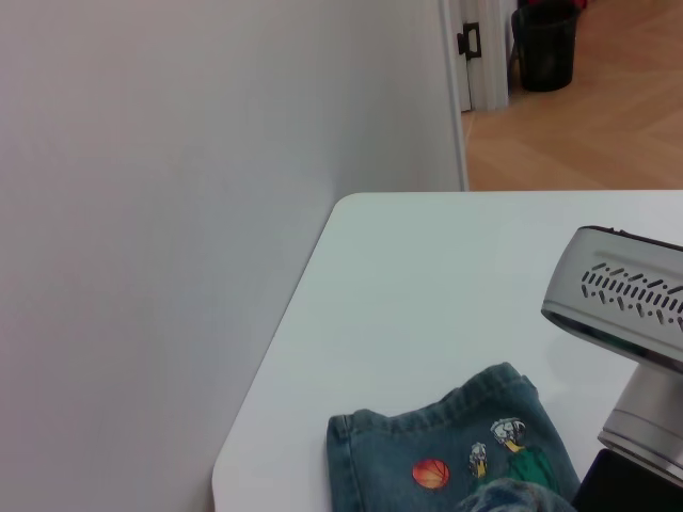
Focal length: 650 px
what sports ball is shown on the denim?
a basketball
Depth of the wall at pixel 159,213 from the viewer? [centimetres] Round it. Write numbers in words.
forty-six centimetres
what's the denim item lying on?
the white table
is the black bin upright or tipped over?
upright
